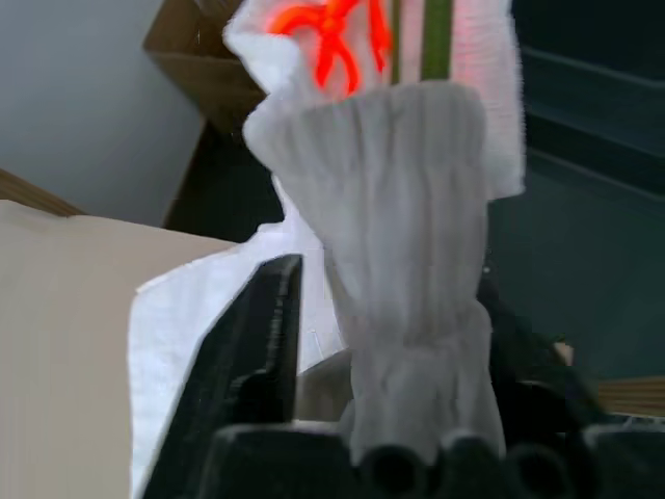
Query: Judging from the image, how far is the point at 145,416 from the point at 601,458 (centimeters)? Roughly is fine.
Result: 31 cm.
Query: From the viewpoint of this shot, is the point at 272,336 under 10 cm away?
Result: Yes.
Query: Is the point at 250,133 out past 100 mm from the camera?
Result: No.
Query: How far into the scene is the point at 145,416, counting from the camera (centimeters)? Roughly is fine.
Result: 29 cm.
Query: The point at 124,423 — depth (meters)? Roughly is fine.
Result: 0.30 m.
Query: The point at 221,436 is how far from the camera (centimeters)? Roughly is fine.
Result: 6 cm.
